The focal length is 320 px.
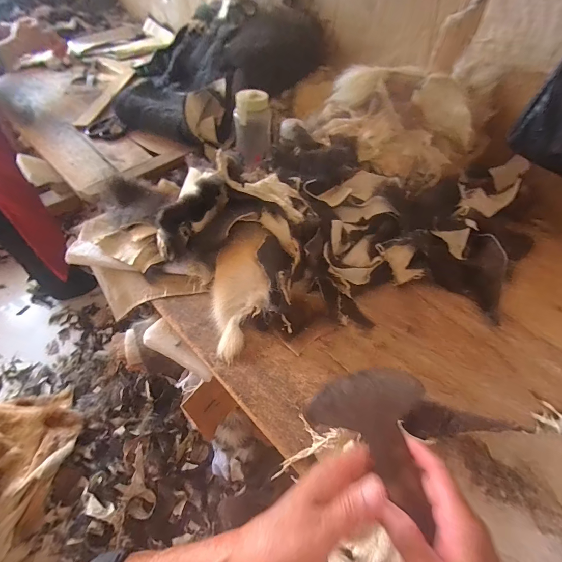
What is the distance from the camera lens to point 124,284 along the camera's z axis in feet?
1.90

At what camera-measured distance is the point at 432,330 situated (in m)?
0.53

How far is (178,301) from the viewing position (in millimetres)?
543

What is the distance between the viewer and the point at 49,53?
118.6 centimetres

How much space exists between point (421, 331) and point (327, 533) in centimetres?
38.4

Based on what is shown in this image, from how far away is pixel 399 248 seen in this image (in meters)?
0.56

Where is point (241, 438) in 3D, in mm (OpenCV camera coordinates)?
(-130, 512, 1031)

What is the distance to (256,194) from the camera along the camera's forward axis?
1.745ft

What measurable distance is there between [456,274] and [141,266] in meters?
0.57

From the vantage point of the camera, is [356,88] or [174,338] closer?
[174,338]

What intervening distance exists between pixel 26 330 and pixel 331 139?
180.3 centimetres

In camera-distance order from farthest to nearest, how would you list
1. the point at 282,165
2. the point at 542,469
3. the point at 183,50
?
the point at 183,50 > the point at 282,165 > the point at 542,469

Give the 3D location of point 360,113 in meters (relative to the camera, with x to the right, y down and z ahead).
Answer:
(0.173, -0.366, 0.692)

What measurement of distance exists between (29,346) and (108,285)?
1.40m

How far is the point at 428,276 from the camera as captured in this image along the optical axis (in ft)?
1.92

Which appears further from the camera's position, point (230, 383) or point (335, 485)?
point (230, 383)

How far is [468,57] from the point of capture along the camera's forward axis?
2.211ft

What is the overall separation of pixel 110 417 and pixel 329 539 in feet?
4.31

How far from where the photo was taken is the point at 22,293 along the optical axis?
1712mm

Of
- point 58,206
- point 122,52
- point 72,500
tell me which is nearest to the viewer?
point 58,206

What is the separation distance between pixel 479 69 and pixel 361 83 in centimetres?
24.1

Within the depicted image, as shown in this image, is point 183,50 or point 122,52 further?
point 122,52

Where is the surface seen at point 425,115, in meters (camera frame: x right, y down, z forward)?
(0.314, -0.358, 0.688)
